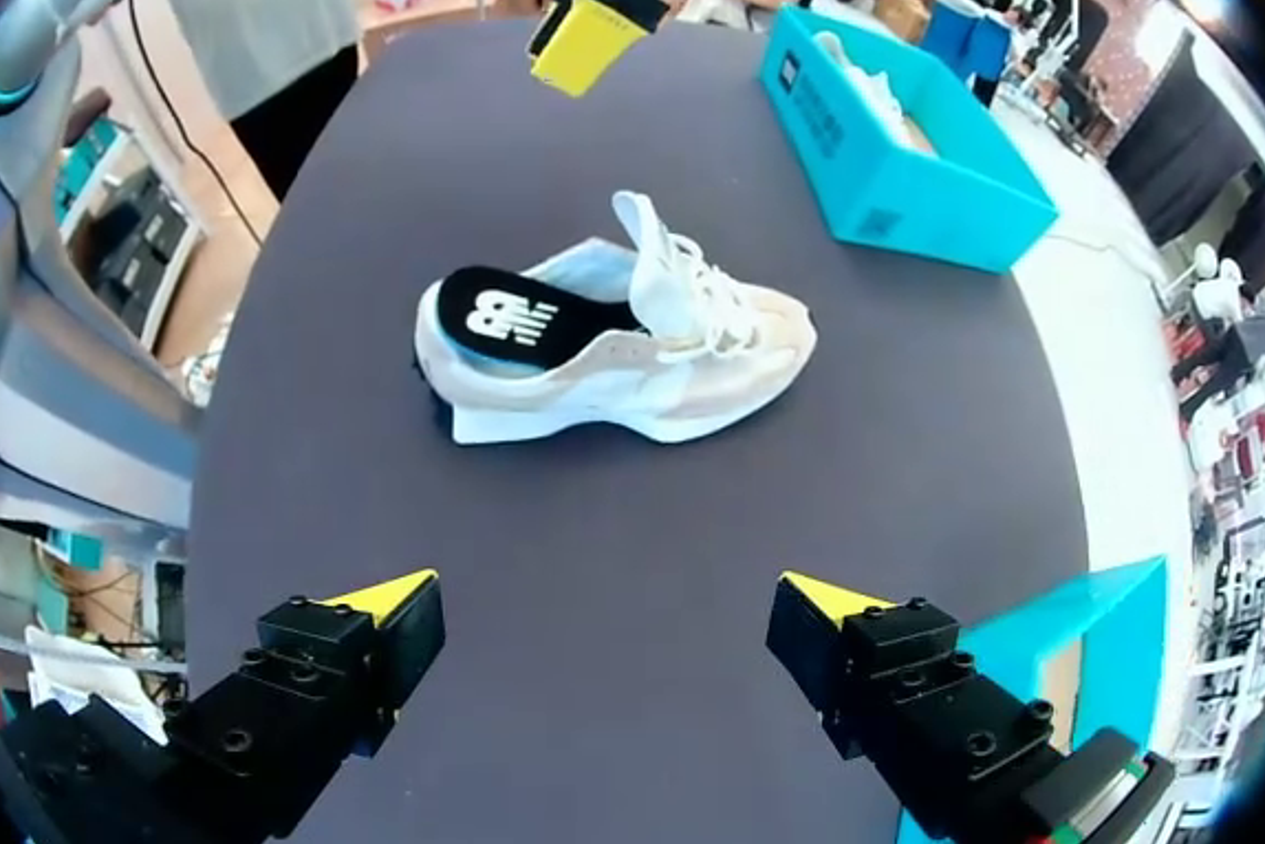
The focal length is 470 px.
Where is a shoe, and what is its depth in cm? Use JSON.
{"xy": [615, 338], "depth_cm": 24.9}
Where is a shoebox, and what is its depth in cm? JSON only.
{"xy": [900, 168], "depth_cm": 32.3}
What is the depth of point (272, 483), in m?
0.32
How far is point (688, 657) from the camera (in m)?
0.29
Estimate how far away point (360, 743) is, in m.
0.06
